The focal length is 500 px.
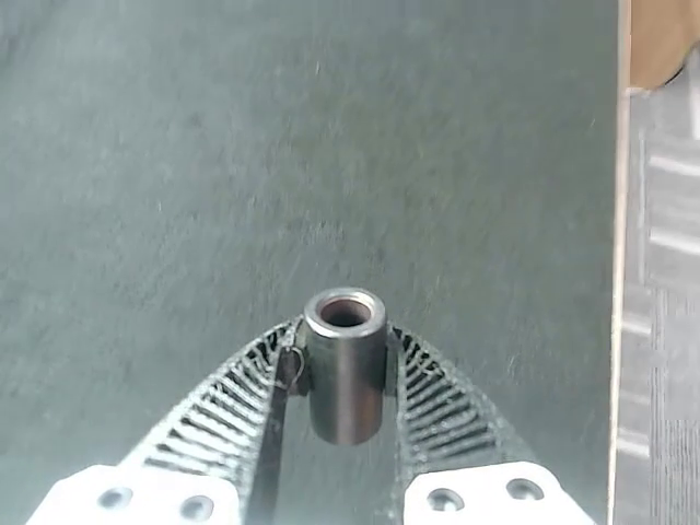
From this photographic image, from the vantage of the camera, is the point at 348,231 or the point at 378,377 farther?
the point at 348,231

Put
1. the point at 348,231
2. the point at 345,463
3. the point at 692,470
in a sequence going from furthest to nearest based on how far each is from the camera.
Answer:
the point at 692,470 → the point at 348,231 → the point at 345,463

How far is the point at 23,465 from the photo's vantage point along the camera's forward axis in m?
0.157

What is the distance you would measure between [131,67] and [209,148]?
0.063 meters

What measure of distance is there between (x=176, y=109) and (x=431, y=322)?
0.150 meters

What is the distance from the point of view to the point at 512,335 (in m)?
0.191

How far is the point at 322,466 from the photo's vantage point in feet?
0.547

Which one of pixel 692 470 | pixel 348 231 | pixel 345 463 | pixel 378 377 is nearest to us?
pixel 378 377

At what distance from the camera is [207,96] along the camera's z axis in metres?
0.235

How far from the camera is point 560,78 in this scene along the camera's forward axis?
258 mm

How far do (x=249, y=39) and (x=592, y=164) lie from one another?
0.585 feet

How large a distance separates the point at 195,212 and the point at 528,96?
172 mm

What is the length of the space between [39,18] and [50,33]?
1.4 cm

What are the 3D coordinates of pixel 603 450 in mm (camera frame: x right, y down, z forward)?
(89, 68, 174)

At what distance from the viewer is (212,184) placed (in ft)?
0.698

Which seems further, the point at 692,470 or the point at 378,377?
the point at 692,470

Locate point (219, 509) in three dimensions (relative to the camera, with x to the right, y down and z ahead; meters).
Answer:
(-0.019, 0.037, 0.073)

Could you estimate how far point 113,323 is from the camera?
0.596 ft

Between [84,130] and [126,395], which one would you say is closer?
[126,395]

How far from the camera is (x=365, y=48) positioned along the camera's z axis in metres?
0.258

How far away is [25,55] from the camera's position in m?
0.238

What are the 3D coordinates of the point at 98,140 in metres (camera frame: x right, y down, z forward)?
(-0.108, -0.050, 0.219)

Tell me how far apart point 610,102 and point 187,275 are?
8.69 inches
